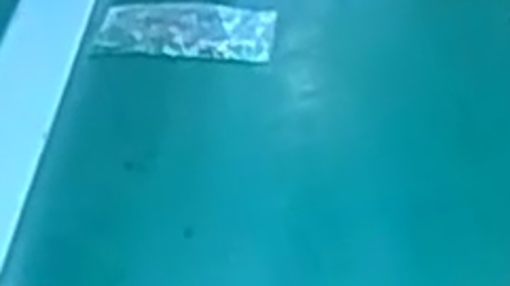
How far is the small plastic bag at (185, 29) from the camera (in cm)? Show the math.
Endpoints: (99, 25), (275, 36)
True size ≈ 9.7 cm
Size in the image = sqrt((275 - 99)^2 + (36 - 25)^2) = 176 px
Focal length ≈ 1320 px
Depth = focal length * true size / size in the image = 1320 * 9.7 / 176 = 72.7 cm
